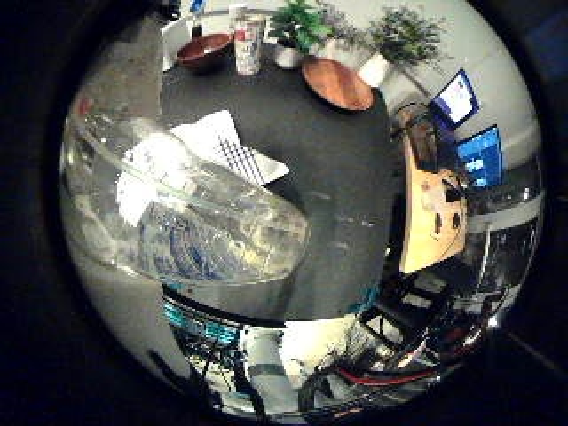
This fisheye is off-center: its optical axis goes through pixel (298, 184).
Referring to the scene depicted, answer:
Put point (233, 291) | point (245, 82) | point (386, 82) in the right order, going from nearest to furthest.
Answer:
1. point (233, 291)
2. point (245, 82)
3. point (386, 82)

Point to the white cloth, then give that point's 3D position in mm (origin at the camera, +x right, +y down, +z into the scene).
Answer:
(233, 153), at (-133, -53, 239)

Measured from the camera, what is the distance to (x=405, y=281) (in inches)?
36.13

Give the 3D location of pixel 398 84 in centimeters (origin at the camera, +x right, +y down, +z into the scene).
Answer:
(47.9, -47.7, 46.5)

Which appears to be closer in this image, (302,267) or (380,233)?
(302,267)

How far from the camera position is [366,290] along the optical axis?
287 millimetres

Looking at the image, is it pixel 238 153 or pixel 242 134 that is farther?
pixel 242 134

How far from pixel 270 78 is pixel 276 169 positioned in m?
0.304

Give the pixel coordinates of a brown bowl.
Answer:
(205, 50)

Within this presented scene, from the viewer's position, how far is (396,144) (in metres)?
0.799

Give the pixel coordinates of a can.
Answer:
[247, 43]

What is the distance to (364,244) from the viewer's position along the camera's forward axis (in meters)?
0.313

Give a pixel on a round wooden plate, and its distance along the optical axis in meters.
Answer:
(338, 82), 0.369 meters

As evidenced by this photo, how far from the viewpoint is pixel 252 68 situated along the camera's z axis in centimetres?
30.5

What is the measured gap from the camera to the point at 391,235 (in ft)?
2.910

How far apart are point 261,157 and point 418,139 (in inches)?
29.19

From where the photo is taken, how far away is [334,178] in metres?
0.328

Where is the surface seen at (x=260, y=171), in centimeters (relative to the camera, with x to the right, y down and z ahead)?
(-8.3, -1.9, 25.8)

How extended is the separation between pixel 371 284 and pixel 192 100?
2.406ft

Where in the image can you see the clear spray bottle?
(190,228)

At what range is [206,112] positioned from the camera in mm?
272

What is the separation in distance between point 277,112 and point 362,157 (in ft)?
0.886
